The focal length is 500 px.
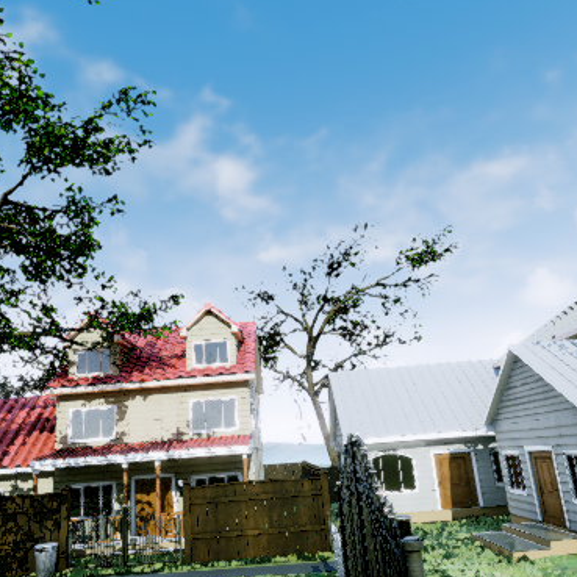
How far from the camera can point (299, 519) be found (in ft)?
49.8

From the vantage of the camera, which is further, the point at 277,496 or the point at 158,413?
the point at 158,413

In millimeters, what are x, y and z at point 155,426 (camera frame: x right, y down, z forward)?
(-5466, 5715, 19861)

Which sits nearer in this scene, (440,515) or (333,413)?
(440,515)

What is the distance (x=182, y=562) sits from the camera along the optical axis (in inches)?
592

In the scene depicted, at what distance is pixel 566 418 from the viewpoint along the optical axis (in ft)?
44.6

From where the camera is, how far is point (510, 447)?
1700 centimetres

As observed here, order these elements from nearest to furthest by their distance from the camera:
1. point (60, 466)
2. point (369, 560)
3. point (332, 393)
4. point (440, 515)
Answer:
point (369, 560)
point (60, 466)
point (440, 515)
point (332, 393)

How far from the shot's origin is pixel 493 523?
59.8 feet

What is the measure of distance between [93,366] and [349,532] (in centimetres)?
1473

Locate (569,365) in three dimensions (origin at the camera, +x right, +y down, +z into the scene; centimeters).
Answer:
(798, 228, 1449)

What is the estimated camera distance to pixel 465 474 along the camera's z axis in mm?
19800

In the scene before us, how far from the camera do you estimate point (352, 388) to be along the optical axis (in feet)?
74.3

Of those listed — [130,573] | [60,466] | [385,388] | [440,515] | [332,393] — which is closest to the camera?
[130,573]

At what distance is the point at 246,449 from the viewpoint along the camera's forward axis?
1767cm

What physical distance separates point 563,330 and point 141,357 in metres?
16.8

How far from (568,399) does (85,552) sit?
16014 millimetres

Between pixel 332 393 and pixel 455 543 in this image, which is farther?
pixel 332 393

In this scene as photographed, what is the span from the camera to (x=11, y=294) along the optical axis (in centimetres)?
1782

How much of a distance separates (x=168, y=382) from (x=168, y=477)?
12.4 ft

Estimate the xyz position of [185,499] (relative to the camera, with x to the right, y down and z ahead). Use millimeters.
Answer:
(-3296, 6754, 15278)

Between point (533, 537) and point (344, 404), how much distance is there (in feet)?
30.6

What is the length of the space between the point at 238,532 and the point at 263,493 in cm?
139
